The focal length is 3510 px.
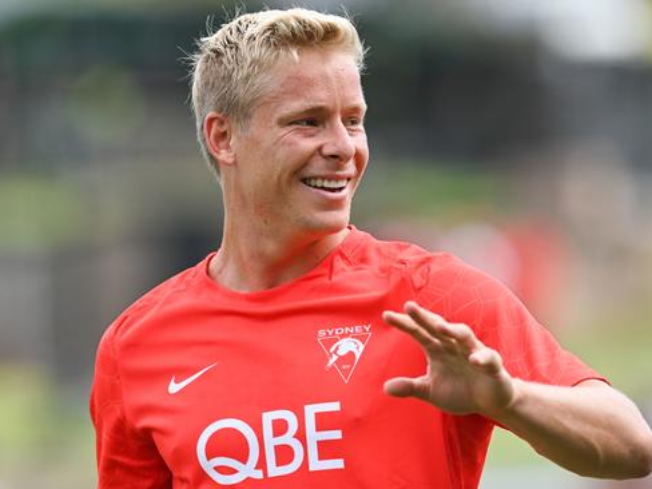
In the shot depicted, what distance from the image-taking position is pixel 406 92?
65377mm

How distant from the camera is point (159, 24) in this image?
63.2m

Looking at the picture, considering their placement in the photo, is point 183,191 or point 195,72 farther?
point 183,191

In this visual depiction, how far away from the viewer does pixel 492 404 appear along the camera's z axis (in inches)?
290

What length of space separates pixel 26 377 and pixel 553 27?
20.6 meters

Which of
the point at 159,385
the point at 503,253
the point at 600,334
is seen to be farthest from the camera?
the point at 600,334

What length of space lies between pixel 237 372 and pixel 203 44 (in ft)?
3.25

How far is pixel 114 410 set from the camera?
9.30 m

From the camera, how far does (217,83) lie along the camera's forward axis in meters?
9.16

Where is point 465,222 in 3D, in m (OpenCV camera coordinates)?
(2.06, -0.33, 51.82)

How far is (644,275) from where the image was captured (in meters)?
61.6

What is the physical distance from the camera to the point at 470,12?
70.1 m

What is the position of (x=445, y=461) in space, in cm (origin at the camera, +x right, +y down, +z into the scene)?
(29, 52, 845)

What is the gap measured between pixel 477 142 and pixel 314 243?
58.8 metres

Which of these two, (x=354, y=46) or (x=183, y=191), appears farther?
(x=183, y=191)

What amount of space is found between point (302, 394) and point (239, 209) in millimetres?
865

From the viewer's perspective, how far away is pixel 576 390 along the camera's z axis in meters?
7.75

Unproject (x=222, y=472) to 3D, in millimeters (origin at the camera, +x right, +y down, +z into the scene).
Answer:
(-255, 562, 8656)

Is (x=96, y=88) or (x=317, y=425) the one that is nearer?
(x=317, y=425)

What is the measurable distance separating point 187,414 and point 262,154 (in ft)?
2.25

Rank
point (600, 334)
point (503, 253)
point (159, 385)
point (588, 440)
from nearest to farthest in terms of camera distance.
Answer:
point (588, 440), point (159, 385), point (503, 253), point (600, 334)

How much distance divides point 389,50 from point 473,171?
2.85 m

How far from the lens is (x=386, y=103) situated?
213ft
